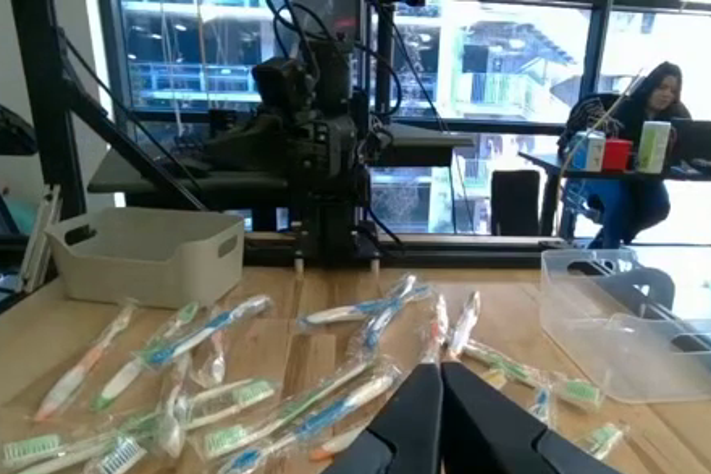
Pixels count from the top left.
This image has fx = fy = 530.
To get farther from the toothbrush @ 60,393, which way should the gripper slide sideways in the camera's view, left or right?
right

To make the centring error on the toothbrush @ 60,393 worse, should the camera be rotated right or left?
right

